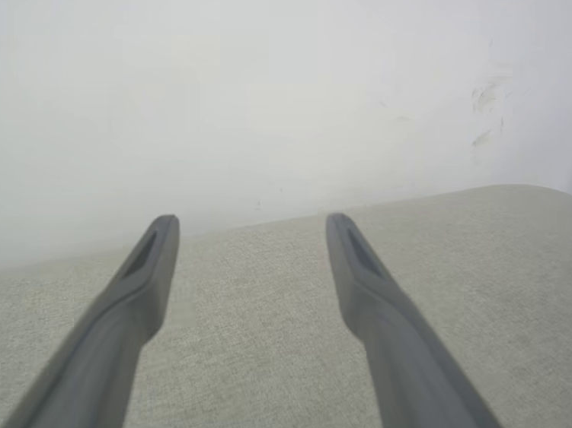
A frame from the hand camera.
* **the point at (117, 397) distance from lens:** 67 mm
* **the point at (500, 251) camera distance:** 398 mm
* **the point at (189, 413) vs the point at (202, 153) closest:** the point at (189, 413)
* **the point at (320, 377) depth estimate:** 242 mm
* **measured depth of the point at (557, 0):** 690 mm
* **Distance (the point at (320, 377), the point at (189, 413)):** 82 mm
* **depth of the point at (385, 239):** 410 mm
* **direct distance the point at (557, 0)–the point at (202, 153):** 724 mm
